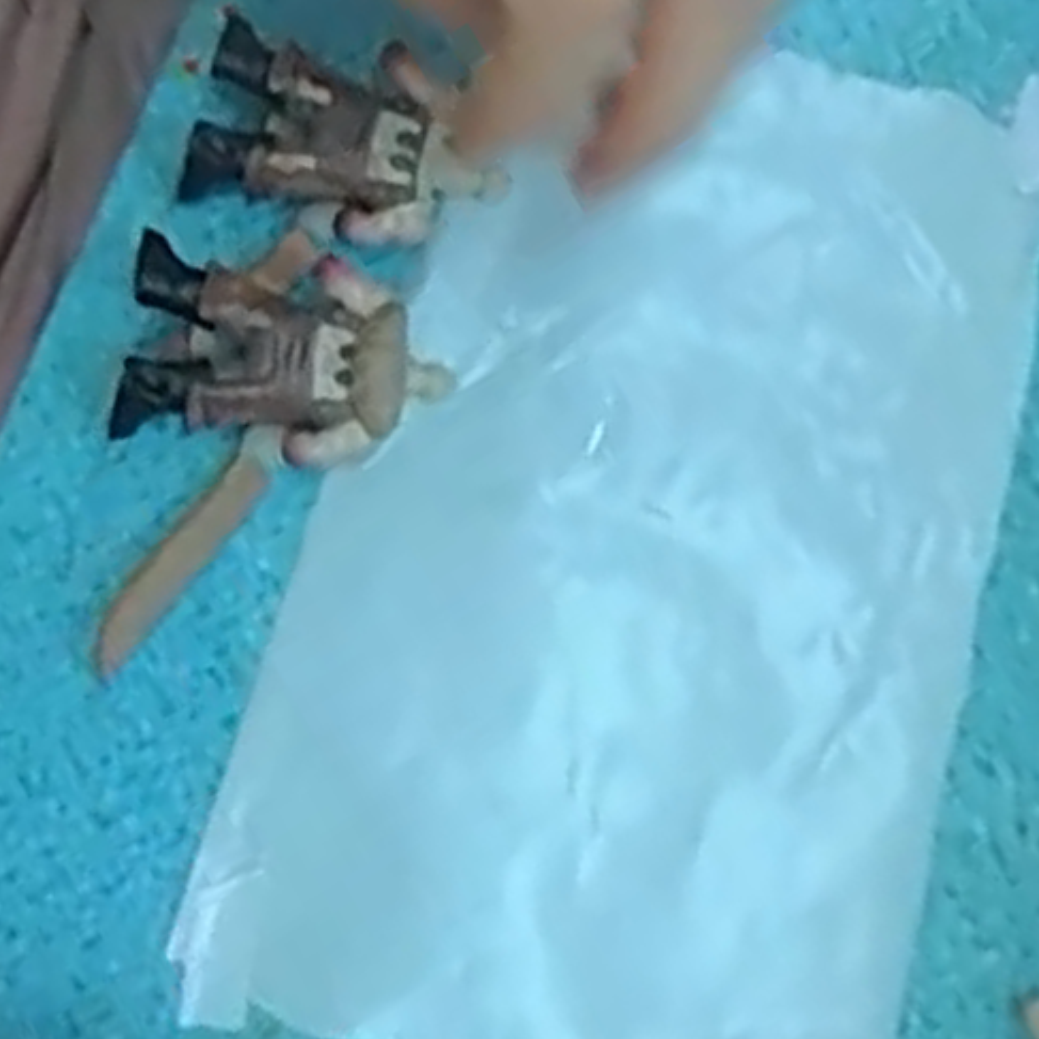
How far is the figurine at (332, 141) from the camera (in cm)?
31.4
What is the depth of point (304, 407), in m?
0.288
